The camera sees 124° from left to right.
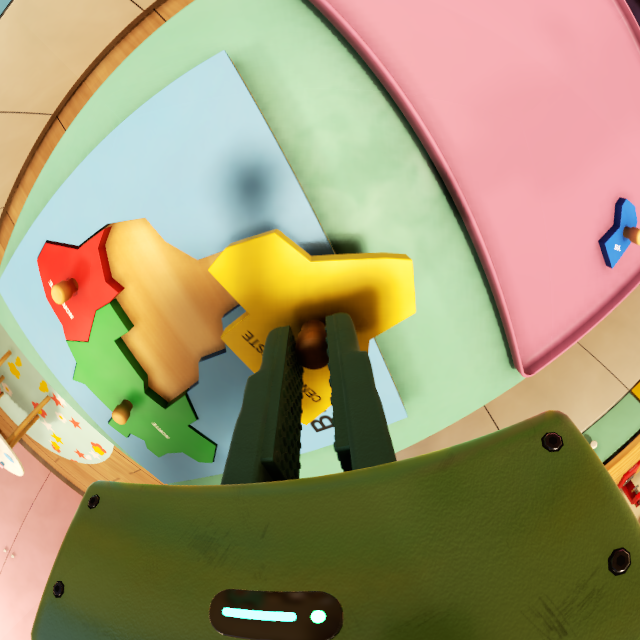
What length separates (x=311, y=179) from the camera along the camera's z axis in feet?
0.573

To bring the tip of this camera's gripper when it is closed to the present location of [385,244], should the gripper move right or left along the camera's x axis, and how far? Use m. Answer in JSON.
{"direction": "right", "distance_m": 0.048}

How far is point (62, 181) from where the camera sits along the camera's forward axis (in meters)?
0.156

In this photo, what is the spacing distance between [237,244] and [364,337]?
0.241ft

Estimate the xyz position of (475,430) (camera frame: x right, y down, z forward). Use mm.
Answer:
(625, 444, 1015)

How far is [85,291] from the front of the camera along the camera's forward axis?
0.179 m

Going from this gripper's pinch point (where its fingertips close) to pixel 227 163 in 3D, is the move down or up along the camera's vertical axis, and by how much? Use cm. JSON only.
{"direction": "up", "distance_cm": 9.3}

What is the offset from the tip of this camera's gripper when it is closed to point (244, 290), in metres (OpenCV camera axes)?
(-0.031, -0.015, -0.016)

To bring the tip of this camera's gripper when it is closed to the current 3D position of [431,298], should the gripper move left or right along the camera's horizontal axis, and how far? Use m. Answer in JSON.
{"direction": "right", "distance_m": 0.089}

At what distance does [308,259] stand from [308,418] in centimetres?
9.5

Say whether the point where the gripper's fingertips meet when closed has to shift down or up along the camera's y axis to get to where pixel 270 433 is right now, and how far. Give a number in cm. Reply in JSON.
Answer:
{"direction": "down", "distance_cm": 2.8}

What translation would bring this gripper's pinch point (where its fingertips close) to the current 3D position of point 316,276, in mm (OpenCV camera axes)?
(2, -21, -19)

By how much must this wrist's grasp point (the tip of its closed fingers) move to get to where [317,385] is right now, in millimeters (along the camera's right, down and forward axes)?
(2, 33, 10)

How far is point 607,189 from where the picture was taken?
16.2cm

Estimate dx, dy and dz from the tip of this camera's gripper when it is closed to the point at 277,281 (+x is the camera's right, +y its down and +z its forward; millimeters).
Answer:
(-16, -19, -18)

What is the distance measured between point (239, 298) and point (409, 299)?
7.9 centimetres

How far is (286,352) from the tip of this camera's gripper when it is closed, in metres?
0.040

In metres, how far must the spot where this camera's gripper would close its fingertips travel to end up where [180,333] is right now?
0.123

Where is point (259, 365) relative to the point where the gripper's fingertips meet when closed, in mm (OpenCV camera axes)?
(-28, 22, 3)

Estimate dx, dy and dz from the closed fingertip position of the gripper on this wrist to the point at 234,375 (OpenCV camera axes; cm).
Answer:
(-6.3, 4.1, 7.3)
